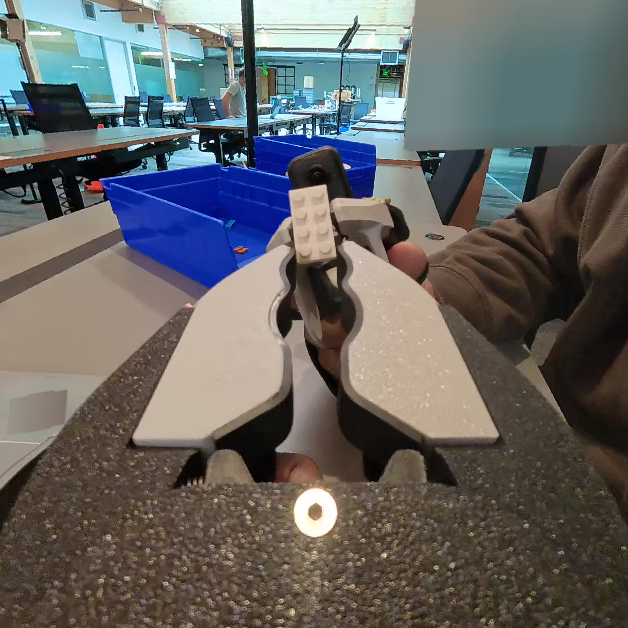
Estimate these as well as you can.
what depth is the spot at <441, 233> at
About 0.638 m.
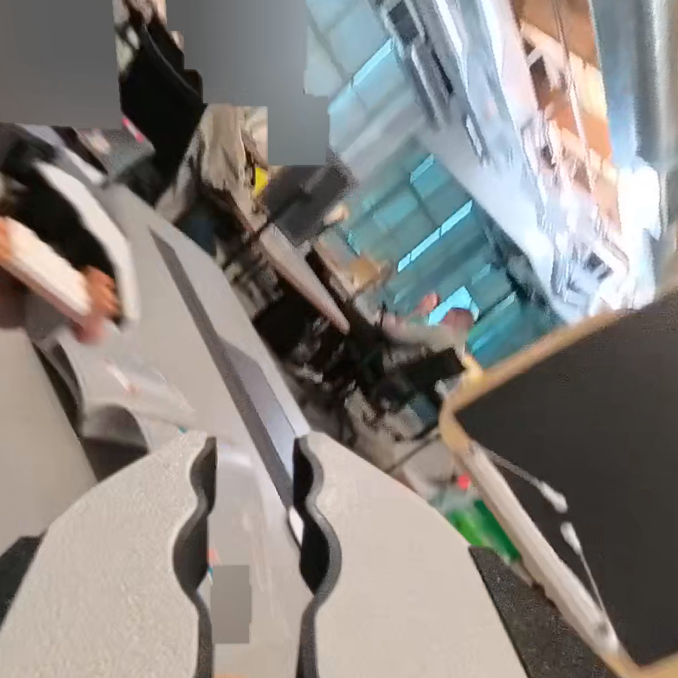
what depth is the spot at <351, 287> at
About 5.178 m.
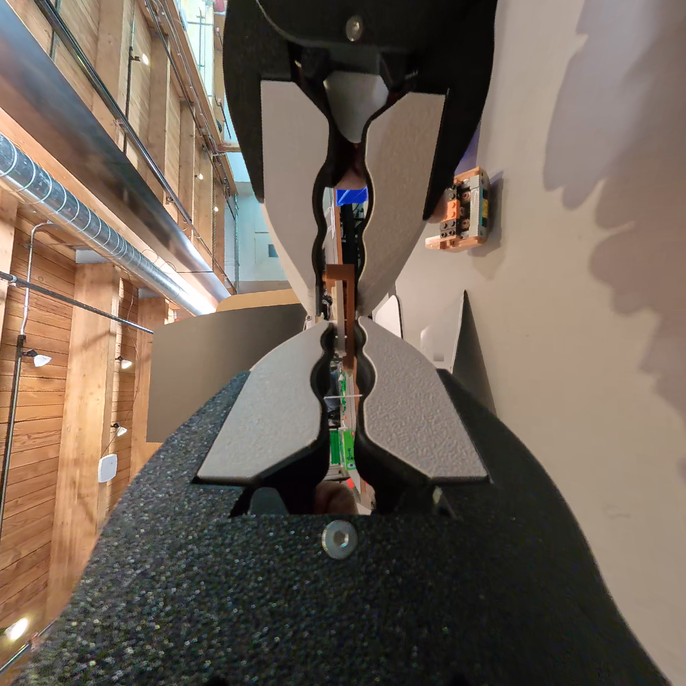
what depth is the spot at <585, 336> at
About 0.182 m.
